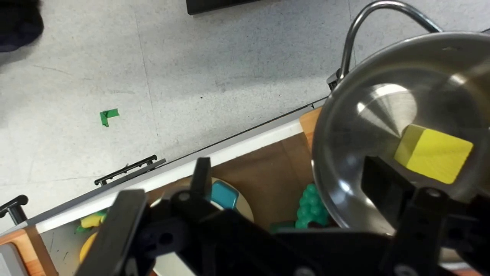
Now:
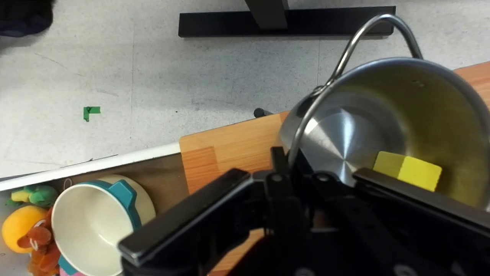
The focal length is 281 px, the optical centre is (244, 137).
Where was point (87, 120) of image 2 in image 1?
[106, 125]
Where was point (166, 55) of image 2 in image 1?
[177, 39]
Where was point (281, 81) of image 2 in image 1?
[311, 41]
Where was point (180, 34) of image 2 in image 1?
[189, 12]
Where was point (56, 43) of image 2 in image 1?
[54, 49]
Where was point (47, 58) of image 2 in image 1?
[48, 67]
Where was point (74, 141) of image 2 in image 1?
[97, 150]
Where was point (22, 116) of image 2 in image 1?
[37, 134]
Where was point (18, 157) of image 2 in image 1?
[42, 178]
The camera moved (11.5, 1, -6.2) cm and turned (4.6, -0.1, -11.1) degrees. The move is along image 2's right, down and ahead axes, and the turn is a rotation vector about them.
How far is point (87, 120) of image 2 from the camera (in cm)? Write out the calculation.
Match in image 1: (106, 125)
Lens distortion: small
Corrected for the turn = (106, 125) rotated by (-4.6, 0.1, 11.1) degrees = (110, 121)
Disparity in x = 110 - 87 = 23 px
Pixels from centre = 110 - 244 = -134 px
Depth = (focal length × move right - pixels from centre × move ahead) / disparity = (281 × 11.5 - (-134) × (-6.2)) / 23 = (3231.5 - 830.8) / 23 = 2400.7 / 23 = 104.4 cm
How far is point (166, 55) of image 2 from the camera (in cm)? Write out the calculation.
Match in image 1: (177, 39)
Lens distortion: small
Corrected for the turn = (177, 39) rotated by (-4.6, 0.1, 11.1) degrees = (197, 53)
Disparity in x = 197 - 166 = 31 px
Pixels from centre = 197 - 244 = -47 px
Depth = (focal length × move right - pixels from centre × move ahead) / disparity = (281 × 11.5 - (-47) × (-6.2)) / 31 = (3231.5 - 291.4) / 31 = 2940.1 / 31 = 94.8 cm
